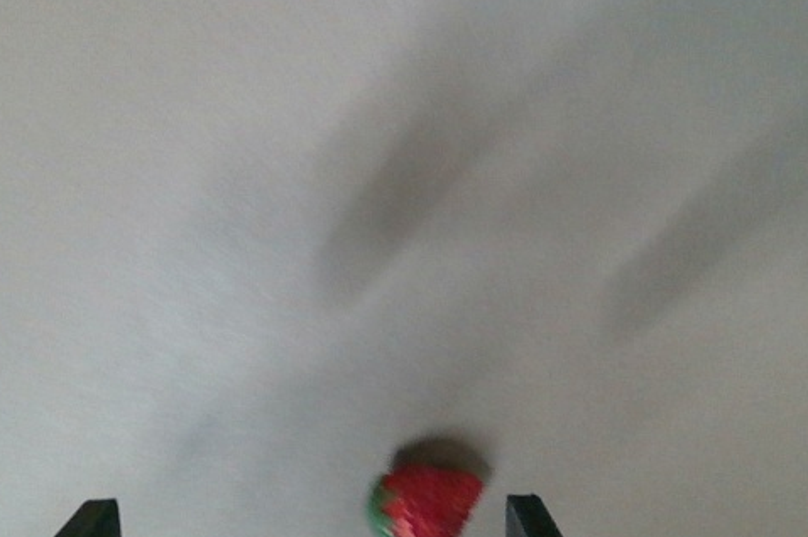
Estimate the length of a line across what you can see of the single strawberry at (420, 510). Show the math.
True size: about 3.6 cm
Edge pixels: (369, 498), (466, 522)
Size in the image = sqrt((466 - 369)^2 + (522 - 498)^2) = 100 px
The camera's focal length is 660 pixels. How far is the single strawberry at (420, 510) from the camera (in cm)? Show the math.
Distance = focal length * true size / size in the image = 660 * 3.6 / 100 = 23.8 cm
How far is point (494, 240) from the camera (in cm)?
20.4
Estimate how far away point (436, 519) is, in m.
0.226
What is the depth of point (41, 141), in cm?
21.7
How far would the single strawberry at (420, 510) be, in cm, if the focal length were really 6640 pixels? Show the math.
Distance = focal length * true size / size in the image = 6640 * 3.6 / 100 = 239.0 cm
